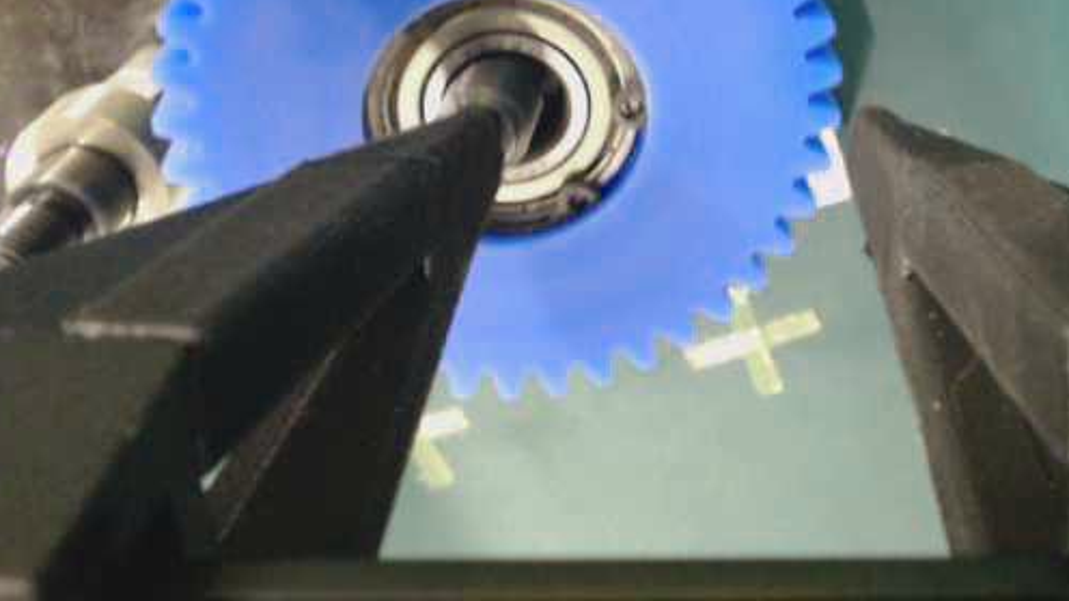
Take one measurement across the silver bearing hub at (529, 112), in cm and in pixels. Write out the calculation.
Actual size ≈ 3.2 cm
Edge pixels: (413, 24), (613, 177)
Apparent size = √((613 − 413)² + (177 − 24)²) = 252 px
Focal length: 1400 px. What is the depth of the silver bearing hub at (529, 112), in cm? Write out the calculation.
Depth = focal length × actual size ÷ apparent size = 1400 × 3.2 ÷ 252 = 17.8 cm
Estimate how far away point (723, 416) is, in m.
0.28
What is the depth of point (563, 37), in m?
0.17
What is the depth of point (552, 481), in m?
0.29
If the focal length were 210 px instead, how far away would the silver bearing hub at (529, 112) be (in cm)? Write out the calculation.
Depth = focal length × actual size ÷ apparent size = 210 × 3.2 ÷ 252 = 2.7 cm
